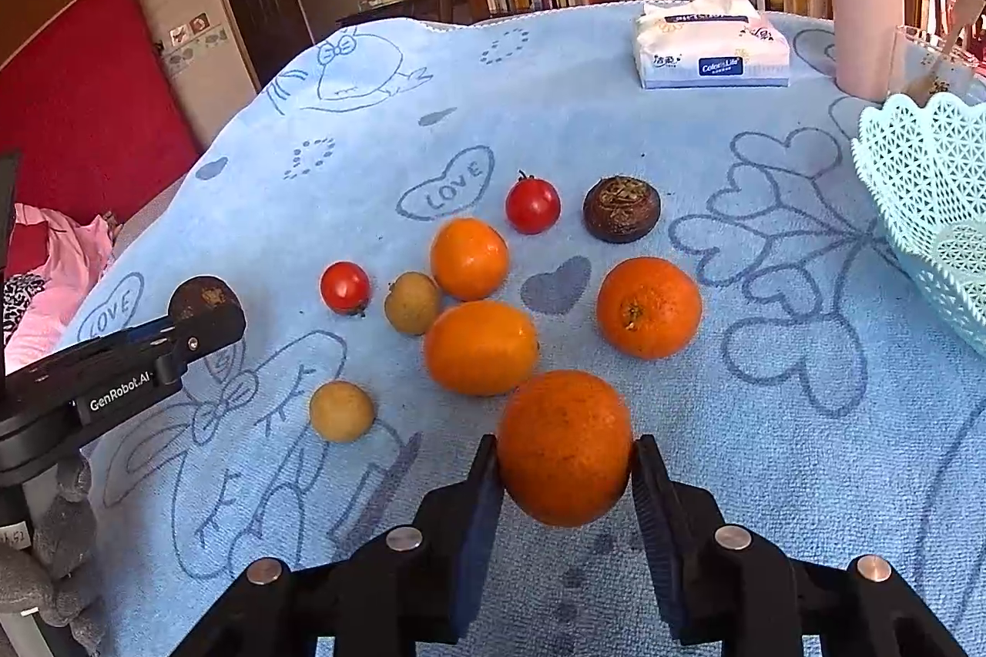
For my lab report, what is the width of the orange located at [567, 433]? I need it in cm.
I'd put it at 3.2 cm.
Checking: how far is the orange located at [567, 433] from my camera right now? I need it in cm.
10.7 cm, roughly.
